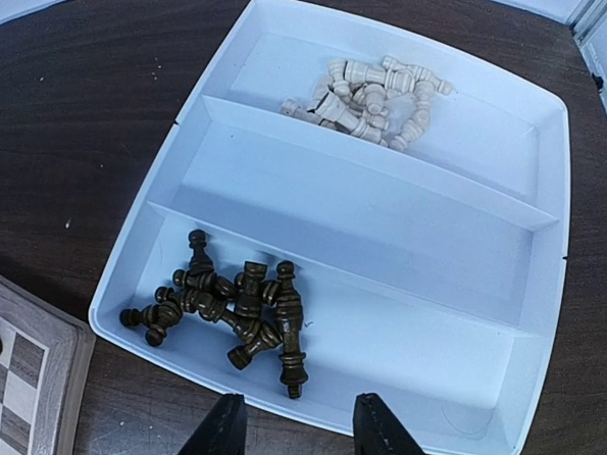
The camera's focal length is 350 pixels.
Question: Does the TCP fall short of the white tray seen at [427, 250] after 10 in along its heading? Yes or no?
Answer: no

Question: Estimate how far from the lens the dark pawn seen at [266, 339] is.
Answer: approximately 7.4 in

Question: Tell me the sideways offset of the white tray seen at [427, 250] relative to the end effector.
Answer: right: 3.4 in

Question: How far left or right should I steer the arm to line up with the dark pawn seen at [266, 339]?
Answer: left: 0.7 in

